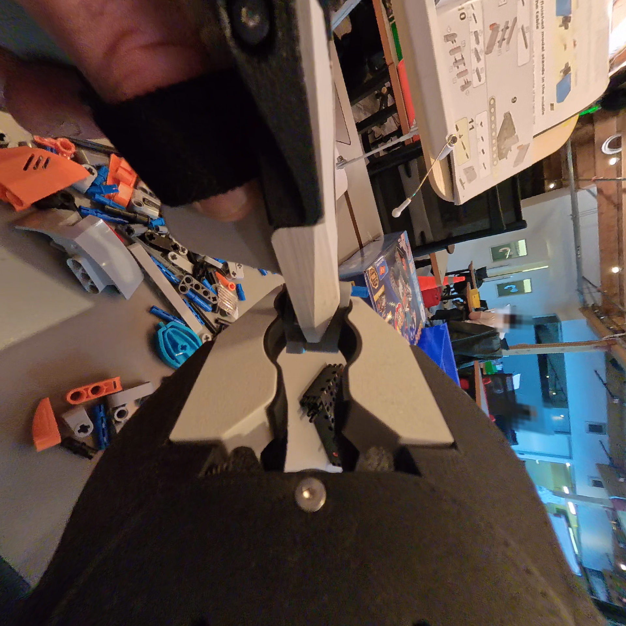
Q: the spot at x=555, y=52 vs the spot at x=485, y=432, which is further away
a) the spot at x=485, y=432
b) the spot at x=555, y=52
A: b
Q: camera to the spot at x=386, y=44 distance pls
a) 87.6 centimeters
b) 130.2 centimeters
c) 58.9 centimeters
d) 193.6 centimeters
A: b
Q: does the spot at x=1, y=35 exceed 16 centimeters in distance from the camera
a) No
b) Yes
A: a
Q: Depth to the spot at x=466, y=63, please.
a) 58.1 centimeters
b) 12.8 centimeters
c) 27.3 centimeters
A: c
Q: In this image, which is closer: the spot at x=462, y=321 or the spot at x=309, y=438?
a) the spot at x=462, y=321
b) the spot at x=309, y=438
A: b
